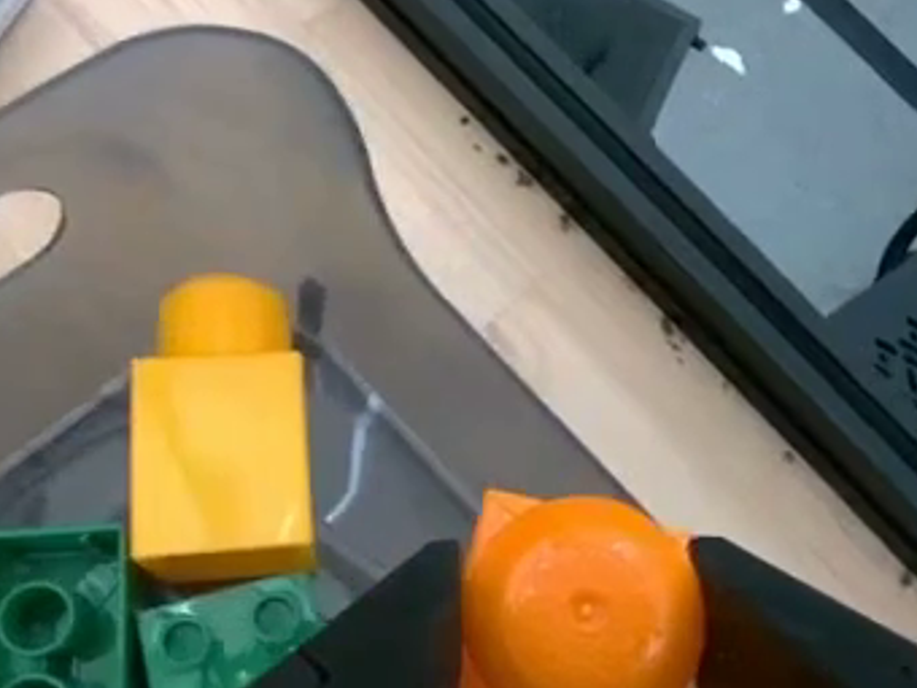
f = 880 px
1. Discarding the one that sits higher in the picture, which of the small orange plastic block located at 222,508 or the green block located at 36,632 is kept?
the green block
2. From the camera's view, which side of the orange round-topped block located at 581,584 should I push, right or left, to slide it toward the green block located at 36,632?
right
3. If I'm looking into the lens and want the green block located at 36,632 moved next to the orange round-topped block located at 581,584, do I move it to my left or right?
left
4. Which would a tape measure from the camera show a smaller reading for, the small orange plastic block located at 222,508 or the orange round-topped block located at 581,584?
the orange round-topped block
5. To stretch a string straight from the camera to one object, which needs the shorter string, the small orange plastic block located at 222,508 or the orange round-topped block located at 581,584?
the orange round-topped block
